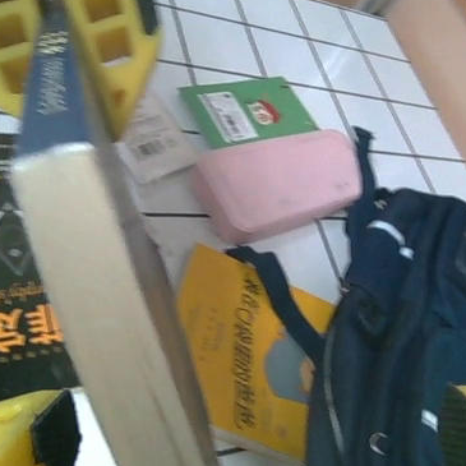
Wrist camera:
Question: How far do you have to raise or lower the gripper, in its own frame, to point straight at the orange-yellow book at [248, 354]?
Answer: 0.18 m down

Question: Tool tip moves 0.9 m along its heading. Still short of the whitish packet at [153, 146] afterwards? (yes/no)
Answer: no

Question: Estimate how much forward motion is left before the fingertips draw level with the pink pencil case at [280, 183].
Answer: 0.38 m

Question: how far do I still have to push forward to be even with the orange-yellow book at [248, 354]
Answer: 0.24 m

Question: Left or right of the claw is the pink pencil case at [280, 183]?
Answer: right

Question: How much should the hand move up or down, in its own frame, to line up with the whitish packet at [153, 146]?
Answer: 0.07 m down

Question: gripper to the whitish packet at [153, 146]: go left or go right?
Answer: left

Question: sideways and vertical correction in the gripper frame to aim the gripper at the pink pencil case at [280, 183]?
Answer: 0.03 m right, 0.10 m down

